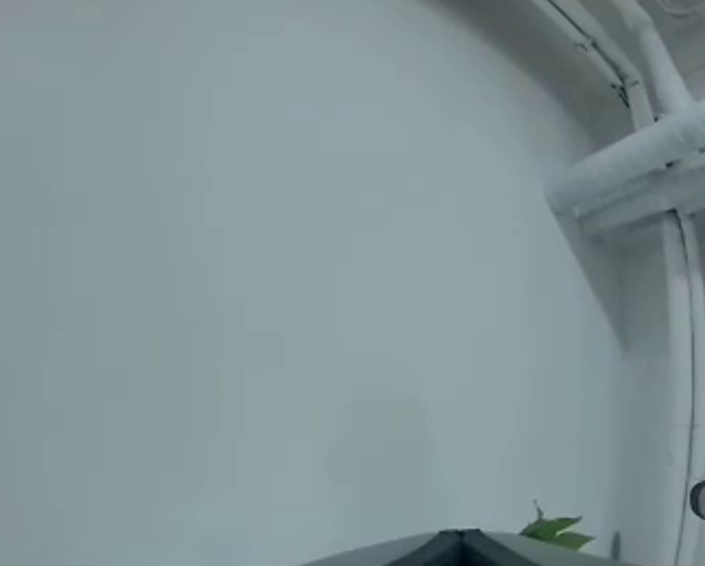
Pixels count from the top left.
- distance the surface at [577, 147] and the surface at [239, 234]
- 56.9 in
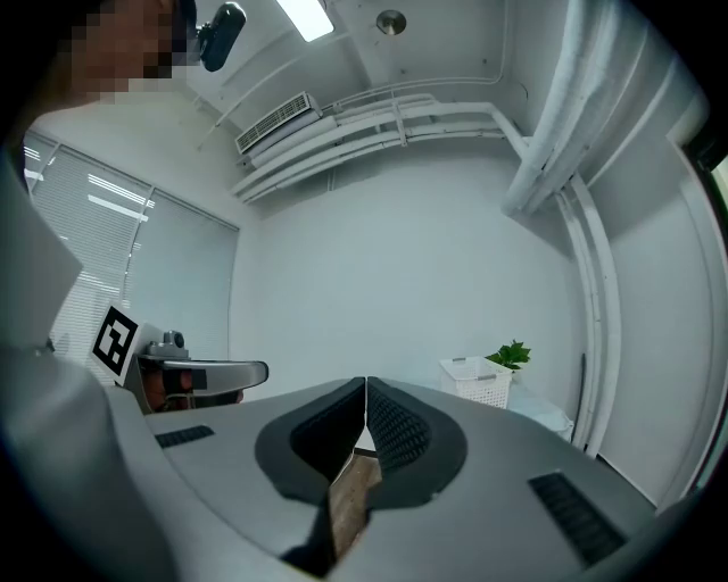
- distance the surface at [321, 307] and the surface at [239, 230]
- 58.6 in
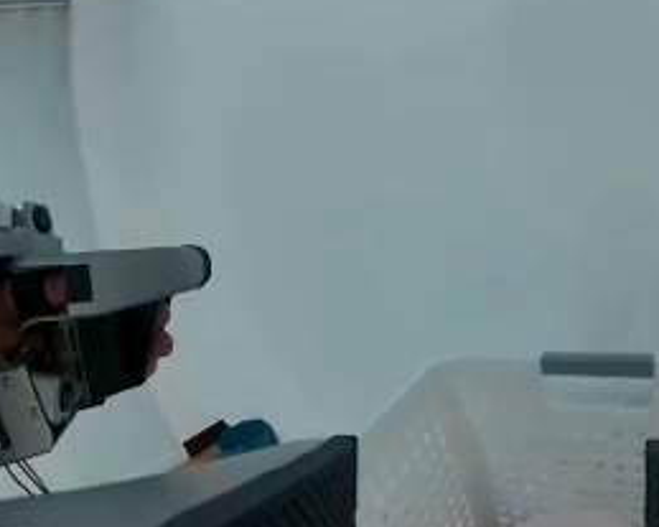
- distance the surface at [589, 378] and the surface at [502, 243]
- 9.3 in
